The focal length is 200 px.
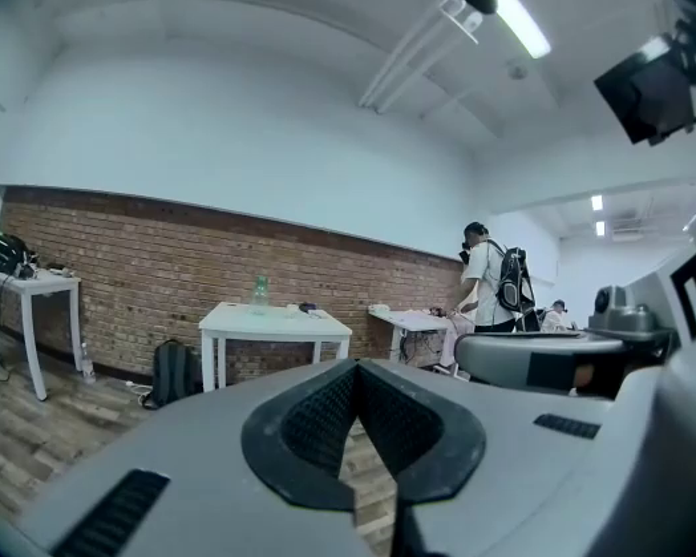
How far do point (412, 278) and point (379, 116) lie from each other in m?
1.690

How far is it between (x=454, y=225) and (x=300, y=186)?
1732mm

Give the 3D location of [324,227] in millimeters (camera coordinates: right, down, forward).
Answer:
(-176, -379, 1465)

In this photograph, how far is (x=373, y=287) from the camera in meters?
1.813

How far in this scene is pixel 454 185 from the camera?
2.072m

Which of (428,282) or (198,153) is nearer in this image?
(198,153)

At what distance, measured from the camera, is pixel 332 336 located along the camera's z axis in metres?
1.079

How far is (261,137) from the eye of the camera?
1.216m

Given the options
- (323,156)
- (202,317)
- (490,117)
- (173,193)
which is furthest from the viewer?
(490,117)

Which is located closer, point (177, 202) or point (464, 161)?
point (177, 202)

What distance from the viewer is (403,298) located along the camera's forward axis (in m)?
1.959

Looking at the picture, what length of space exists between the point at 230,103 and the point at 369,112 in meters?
1.255

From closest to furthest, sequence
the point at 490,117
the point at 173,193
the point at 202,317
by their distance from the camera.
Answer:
1. the point at 173,193
2. the point at 202,317
3. the point at 490,117

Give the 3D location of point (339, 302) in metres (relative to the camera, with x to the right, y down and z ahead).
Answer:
(-0.073, 0.203, 1.684)

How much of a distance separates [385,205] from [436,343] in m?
1.473

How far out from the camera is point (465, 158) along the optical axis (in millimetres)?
2172

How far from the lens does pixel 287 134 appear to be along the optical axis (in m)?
1.294

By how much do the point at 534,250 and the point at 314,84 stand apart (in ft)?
14.978

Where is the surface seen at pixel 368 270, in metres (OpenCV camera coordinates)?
(0.185, -0.071, 1.786)

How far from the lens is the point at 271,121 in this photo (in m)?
1.232

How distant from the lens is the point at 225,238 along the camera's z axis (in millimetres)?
1301

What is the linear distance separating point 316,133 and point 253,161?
0.575m
